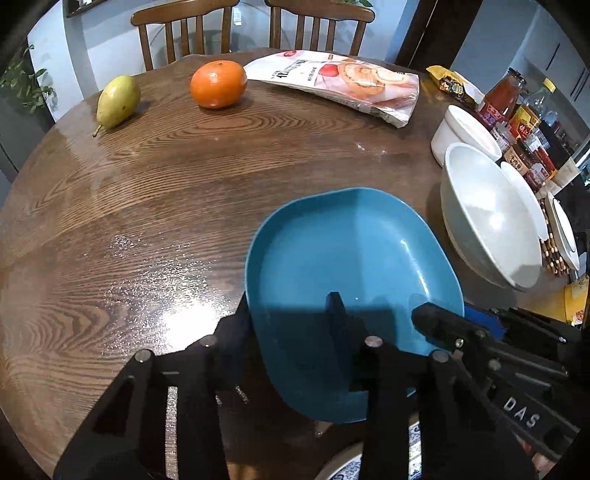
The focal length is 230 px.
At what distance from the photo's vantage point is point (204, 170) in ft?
0.544

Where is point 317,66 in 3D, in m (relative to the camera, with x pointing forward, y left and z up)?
(0.211, -0.025, 0.209)

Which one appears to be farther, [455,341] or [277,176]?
[277,176]

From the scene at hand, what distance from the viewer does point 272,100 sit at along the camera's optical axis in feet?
0.735

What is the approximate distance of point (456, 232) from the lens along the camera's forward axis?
12.9cm

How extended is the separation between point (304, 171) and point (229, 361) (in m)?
0.149

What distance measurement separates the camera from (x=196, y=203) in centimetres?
15.2

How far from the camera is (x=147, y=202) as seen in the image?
0.147 m

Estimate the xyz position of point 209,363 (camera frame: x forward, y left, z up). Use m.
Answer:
(0.068, 0.031, -0.043)

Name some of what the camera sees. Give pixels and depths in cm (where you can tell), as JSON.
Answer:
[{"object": "wooden table", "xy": [147, 206], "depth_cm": 14.5}, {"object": "blue plate", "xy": [350, 258], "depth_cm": 14.2}, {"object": "snack bag", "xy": [339, 81], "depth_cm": 20.2}, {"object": "blue-and-white patterned plate", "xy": [350, 469]}, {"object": "pear", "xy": [118, 99]}]

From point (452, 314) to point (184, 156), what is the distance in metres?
0.231

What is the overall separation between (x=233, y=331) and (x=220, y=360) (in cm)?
1.7

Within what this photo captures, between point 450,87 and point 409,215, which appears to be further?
point 450,87

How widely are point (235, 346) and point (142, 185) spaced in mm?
153

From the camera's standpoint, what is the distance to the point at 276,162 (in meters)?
0.179

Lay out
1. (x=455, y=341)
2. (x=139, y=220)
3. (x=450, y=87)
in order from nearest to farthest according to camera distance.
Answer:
(x=455, y=341), (x=139, y=220), (x=450, y=87)

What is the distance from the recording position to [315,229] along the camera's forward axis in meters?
0.143

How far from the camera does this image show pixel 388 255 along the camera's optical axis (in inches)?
5.77
